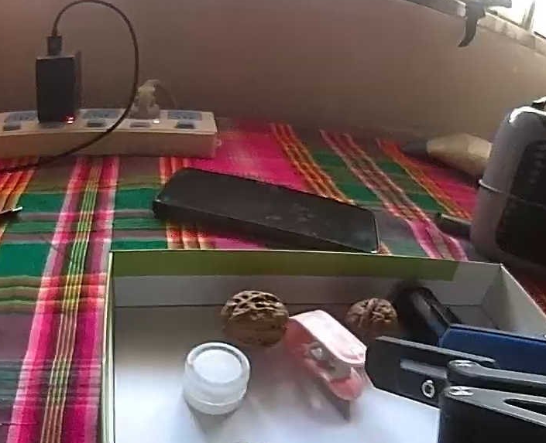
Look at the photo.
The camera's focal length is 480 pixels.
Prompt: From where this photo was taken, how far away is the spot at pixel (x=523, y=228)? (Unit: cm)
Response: Roughly 35 cm.

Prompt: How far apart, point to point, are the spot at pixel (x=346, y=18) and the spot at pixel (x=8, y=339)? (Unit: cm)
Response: I'd say 53 cm.

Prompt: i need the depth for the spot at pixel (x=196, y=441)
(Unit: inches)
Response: The camera is 7 in from the spot at pixel (x=196, y=441).

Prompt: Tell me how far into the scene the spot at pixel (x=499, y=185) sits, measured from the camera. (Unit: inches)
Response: 14 in.

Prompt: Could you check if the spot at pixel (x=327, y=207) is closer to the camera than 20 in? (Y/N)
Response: Y

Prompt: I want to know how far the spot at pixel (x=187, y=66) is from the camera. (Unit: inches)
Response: I'd estimate 22 in.

